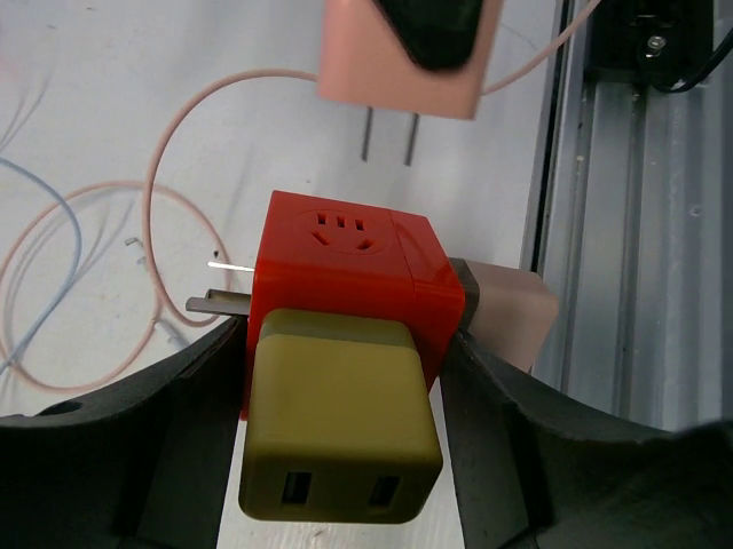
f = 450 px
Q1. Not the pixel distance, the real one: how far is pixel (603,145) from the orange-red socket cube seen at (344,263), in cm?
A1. As the crow flies, pixel (603,145) to the orange-red socket cube seen at (344,263) is 22.4 centimetres.

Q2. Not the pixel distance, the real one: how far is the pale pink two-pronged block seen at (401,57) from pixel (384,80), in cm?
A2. As the crow flies, the pale pink two-pronged block seen at (401,57) to pixel (384,80) is 0.6 centimetres.

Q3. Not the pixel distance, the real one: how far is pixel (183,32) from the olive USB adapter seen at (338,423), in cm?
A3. As the crow flies, pixel (183,32) to the olive USB adapter seen at (338,423) is 37.1 centimetres.

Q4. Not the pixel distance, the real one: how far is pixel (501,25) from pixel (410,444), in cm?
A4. As the crow flies, pixel (501,25) to pixel (410,444) is 31.7 centimetres.

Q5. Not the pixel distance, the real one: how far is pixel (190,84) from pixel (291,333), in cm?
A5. As the crow flies, pixel (190,84) to pixel (291,333) is 29.6 centimetres.

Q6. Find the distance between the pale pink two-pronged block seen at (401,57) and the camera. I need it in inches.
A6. Along the camera's viewing axis, the pale pink two-pronged block seen at (401,57) is 4.0 inches out.

